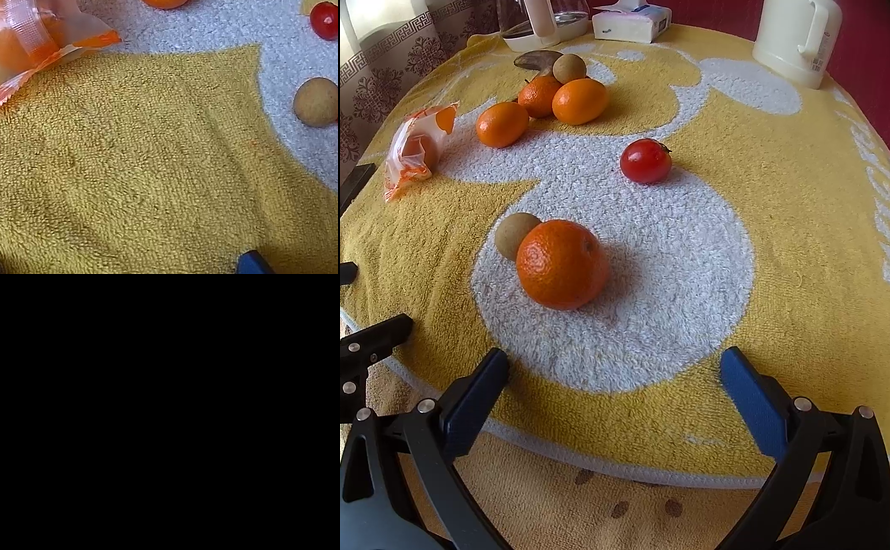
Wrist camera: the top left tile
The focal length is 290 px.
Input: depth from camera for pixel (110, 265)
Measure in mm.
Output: approximately 100 mm
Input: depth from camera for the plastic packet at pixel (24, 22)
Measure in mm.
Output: approximately 104 mm
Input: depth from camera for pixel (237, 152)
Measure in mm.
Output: approximately 133 mm
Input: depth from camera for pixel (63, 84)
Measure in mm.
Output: approximately 137 mm
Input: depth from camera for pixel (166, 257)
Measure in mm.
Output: approximately 106 mm
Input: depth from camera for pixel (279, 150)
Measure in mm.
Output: approximately 137 mm
